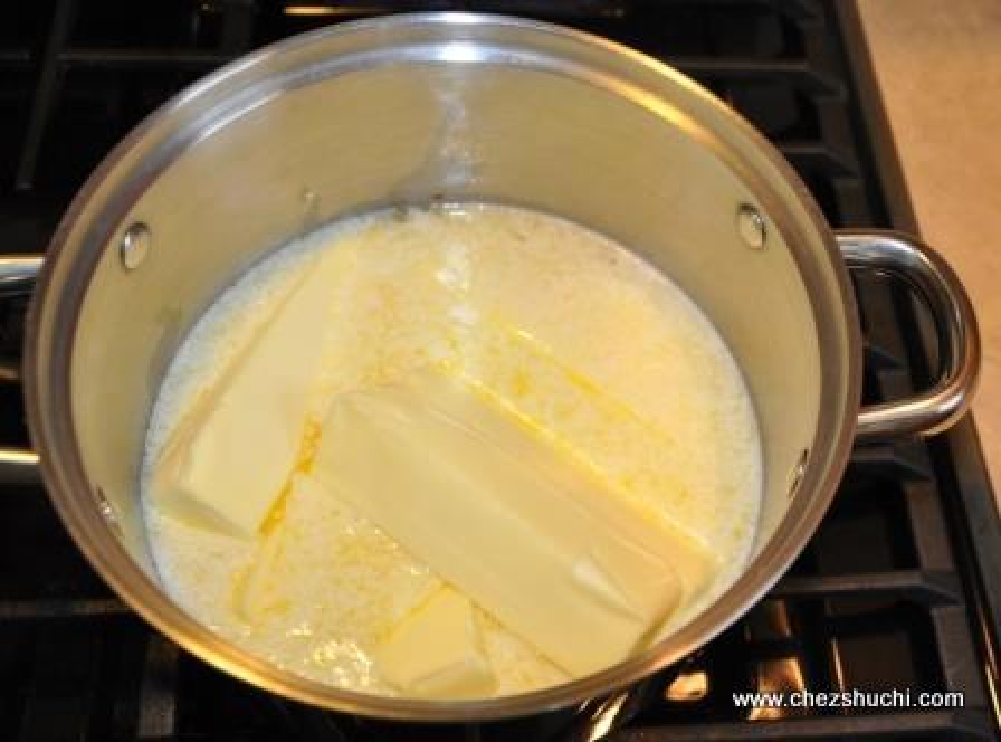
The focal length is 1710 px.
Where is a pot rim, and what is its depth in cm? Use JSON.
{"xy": [340, 698], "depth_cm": 41.4}
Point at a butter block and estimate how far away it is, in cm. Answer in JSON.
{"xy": [506, 519], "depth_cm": 52.1}
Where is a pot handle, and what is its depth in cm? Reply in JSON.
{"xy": [946, 325], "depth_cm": 48.0}
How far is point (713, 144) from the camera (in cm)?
53.0
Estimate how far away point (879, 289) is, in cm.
56.6
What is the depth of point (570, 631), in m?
0.50
